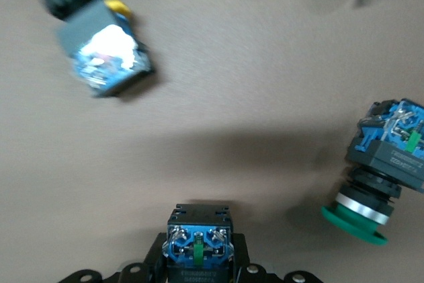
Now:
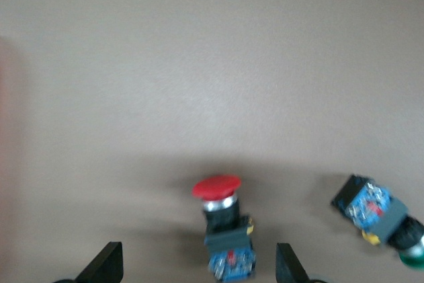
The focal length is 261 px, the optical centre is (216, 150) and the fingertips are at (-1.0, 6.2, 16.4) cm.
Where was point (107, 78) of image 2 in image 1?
out of view
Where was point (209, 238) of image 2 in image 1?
[62, 29]
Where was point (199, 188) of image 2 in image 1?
out of view
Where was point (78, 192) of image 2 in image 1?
out of view
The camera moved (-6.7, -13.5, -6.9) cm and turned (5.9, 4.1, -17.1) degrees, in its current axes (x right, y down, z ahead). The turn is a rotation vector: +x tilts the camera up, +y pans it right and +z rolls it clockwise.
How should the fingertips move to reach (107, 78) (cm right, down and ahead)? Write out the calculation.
In image 1: out of view, so can't triangulate
Depth ≈ 21.8 cm
Right of the camera = (x - centre x) · depth / focal length = (107 - 216) · 21.8 / 261 = -9.1 cm
Down from the camera = (y - centre y) · depth / focal length = (78 - 150) · 21.8 / 261 = -6.0 cm
From the fingertips = (right, down, depth) - fingertips = (-9.1, -6.0, 21.8) - (-1.0, 6.2, 16.4) = (-8.1, -12.2, 5.4) cm
Between the fingers? no
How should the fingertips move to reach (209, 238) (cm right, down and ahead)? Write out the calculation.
In image 1: (62, 29)
Lens distortion: small
Without the rotation = (62, 29) rotated by (-5.9, -4.1, 17.1) degrees = (83, 14)
Disparity in y = 14 - 238 = -224 px
Pixels from centre = 14 - 150 = -136 px
Depth = (focal length · move down - pixels from centre · move ahead) / disparity = (261 · (-13.5) - (-136) · (-6.9)) / (-224) = (-3523.5 - 938.4) / (-224) = -4461.9 / (-224) = 19.9 cm
Right of the camera = (x - centre x) · depth / focal length = (209 - 216) · 19.9 / 261 = -0.5 cm
Down from the camera = (y - centre y) · depth / focal length = (238 - 150) · 19.9 / 261 = 6.7 cm
From the fingertips = (right, down, depth) - fingertips = (-0.5, 6.7, 19.9) - (-1.0, 6.2, 16.4) = (0.5, 0.5, 3.5) cm
Between the fingers? no
